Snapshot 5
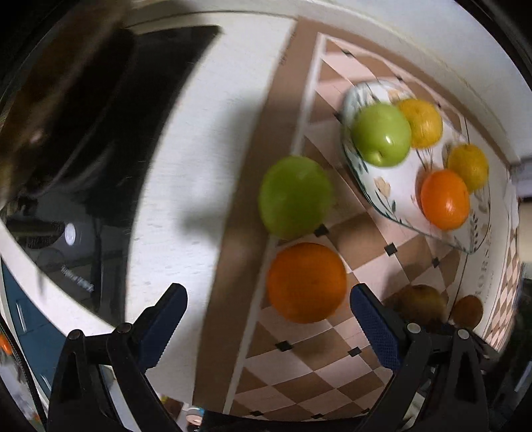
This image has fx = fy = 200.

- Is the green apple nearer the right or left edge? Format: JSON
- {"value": "right"}
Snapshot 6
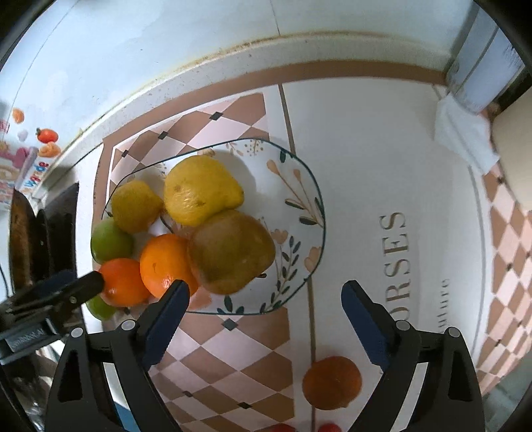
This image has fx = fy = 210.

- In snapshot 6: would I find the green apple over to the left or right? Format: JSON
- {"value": "left"}
